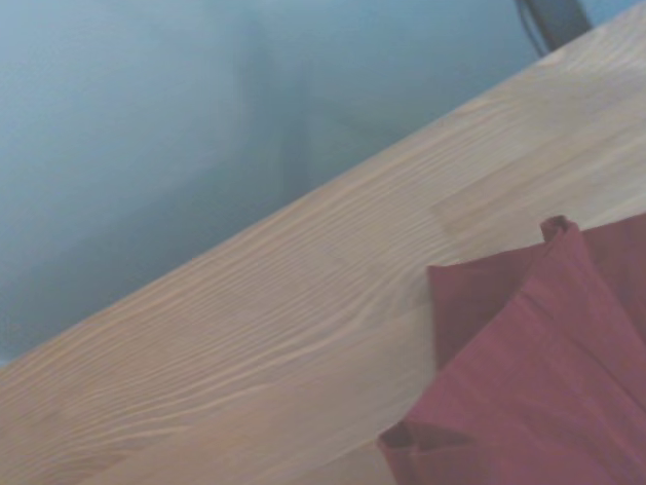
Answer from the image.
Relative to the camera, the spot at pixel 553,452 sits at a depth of 230 mm.
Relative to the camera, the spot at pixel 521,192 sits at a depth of 319 mm.
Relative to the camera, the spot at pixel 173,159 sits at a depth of 533 mm.
